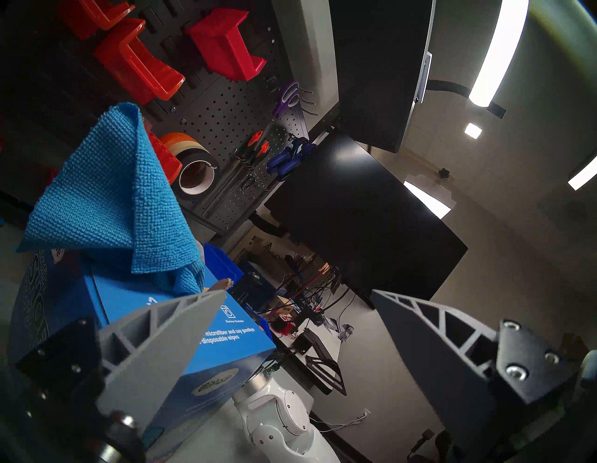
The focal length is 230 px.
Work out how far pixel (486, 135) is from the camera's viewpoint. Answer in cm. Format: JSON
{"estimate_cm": 165.7}
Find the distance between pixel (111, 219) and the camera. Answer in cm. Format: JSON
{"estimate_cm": 11.8}
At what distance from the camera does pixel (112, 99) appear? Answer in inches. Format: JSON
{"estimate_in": 13.3}
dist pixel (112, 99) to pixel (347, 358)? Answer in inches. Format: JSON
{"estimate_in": 99.6}
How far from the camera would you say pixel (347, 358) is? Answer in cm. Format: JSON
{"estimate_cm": 219.0}
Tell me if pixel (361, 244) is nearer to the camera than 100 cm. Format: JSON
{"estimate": true}
